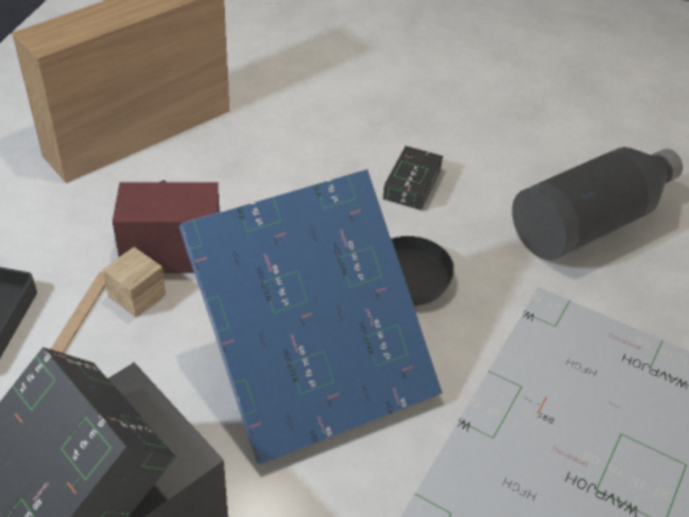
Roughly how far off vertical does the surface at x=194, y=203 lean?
90°
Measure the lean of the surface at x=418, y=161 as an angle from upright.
90°
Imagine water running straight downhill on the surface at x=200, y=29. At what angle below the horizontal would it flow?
90°
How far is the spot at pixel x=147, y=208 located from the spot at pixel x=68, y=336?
4.8 inches
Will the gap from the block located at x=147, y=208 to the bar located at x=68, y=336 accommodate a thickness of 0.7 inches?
No
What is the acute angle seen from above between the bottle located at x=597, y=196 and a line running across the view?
33°
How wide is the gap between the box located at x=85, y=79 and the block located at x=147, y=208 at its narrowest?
3.6 inches
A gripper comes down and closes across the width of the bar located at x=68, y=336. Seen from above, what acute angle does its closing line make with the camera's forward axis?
75°
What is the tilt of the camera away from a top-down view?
44°
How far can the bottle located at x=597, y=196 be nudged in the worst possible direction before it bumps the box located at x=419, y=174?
3.1 inches
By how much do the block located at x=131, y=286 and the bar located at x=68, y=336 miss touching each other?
0.3 inches
